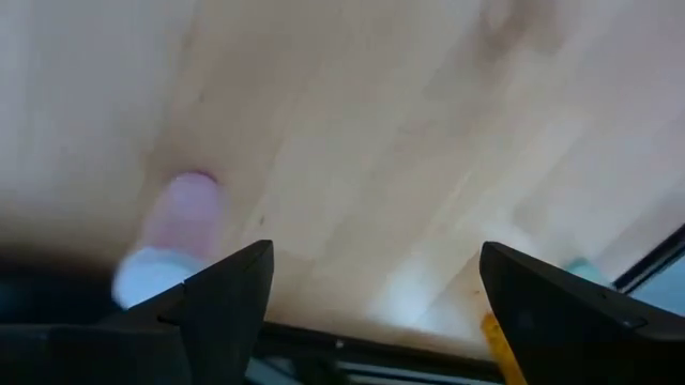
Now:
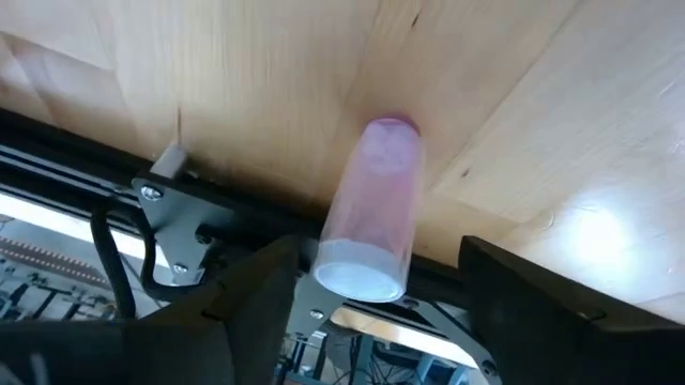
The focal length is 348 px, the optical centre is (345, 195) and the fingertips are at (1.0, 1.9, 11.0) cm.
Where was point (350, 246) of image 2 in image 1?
[151, 251]
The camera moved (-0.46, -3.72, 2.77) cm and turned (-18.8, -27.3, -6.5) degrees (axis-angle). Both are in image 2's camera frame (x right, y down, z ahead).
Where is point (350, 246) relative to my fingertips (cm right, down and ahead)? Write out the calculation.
Same point in image 1: (151, 251)
Lens distortion: small
Without the rotation = (151, 251) rotated by (18.8, 27.3, 6.5) degrees = (336, 123)
Disparity in y = 123 - 246 = -123 px
Pixels from centre = 123 - 195 = -72 px
Depth = (focal length * move down - pixels from centre * move ahead) / disparity = (348 * (-3.72) - (-72) * 2.77) / (-123) = (-1294.56 - (-199.44)) / (-123) = -1095.12 / (-123) = 8.9 cm
Right of the camera = (x - centre x) * depth / focal length = (350 - 345) * 8.9 / 348 = 0.1 cm
Down from the camera = (y - centre y) * depth / focal length = (246 - 195) * 8.9 / 348 = 1.3 cm
From the fingertips = (right, down, depth) - fingertips = (0.1, 1.3, 8.9) - (1.0, 1.9, 11.0) = (-0.9, -0.6, -2.1) cm
Between the fingers? maybe
